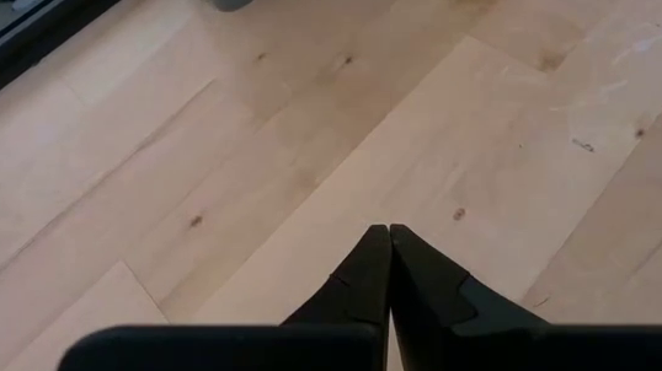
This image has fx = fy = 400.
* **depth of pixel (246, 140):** 206 mm
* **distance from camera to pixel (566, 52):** 188 mm
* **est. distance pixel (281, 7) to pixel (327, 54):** 52 mm
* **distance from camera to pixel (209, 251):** 184 mm
